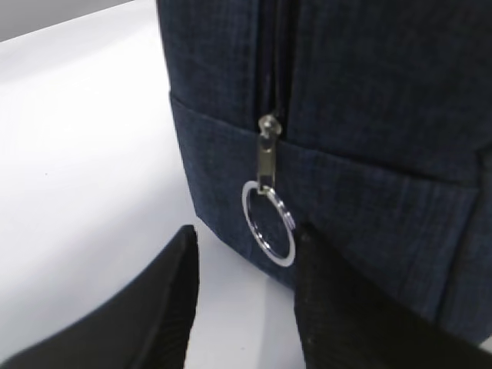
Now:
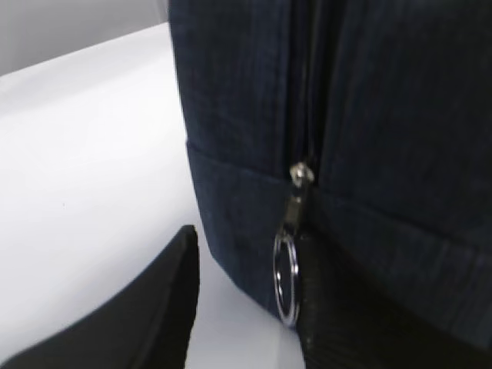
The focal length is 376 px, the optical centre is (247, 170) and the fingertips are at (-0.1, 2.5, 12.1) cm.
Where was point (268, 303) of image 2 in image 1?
[250, 254]
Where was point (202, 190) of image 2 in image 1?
[183, 139]
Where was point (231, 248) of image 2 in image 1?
[212, 203]
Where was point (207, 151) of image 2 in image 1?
[186, 100]
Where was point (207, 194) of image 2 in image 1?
[187, 143]
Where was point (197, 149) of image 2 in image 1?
[177, 99]
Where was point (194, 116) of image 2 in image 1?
[175, 63]
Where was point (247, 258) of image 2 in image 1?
[227, 212]
